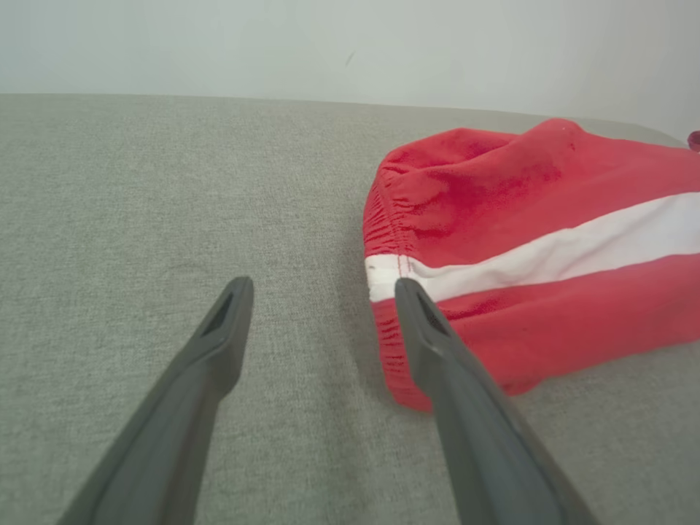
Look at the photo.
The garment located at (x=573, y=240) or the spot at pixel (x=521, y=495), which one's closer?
spot at pixel (x=521, y=495)
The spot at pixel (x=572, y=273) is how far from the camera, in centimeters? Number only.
17.8
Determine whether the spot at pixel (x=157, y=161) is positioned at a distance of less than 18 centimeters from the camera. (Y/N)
N
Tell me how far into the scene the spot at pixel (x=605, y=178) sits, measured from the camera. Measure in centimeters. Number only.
22.6
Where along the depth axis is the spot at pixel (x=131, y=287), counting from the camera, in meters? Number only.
0.153
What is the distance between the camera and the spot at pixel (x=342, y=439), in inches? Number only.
5.3
